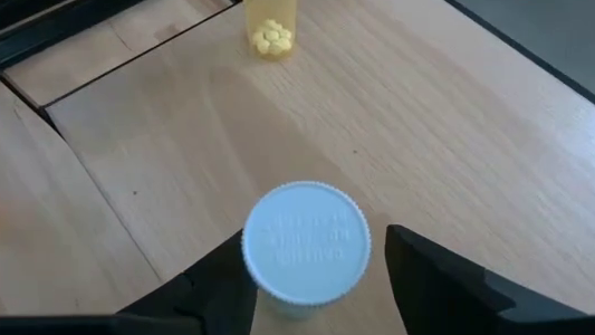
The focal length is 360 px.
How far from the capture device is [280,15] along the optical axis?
158 millimetres

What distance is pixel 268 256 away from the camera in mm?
73

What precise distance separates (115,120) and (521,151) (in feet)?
0.580

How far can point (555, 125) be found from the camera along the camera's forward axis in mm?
163

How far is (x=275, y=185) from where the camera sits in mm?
145

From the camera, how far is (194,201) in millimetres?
142

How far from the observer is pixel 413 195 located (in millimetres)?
145

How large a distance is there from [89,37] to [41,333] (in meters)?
0.426

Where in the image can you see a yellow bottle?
(271, 21)

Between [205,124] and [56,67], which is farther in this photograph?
[56,67]

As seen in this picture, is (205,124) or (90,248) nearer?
(205,124)

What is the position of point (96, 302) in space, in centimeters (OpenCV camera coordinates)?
(-14.8, 9.9, 26.0)

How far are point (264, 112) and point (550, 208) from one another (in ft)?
0.408

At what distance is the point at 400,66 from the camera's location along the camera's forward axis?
0.176 m

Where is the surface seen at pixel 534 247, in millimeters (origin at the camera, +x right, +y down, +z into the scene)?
(90, 30, 137)

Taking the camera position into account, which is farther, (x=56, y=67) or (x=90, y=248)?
(x=56, y=67)

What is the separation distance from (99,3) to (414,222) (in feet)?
1.337

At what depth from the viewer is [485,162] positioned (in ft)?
0.502
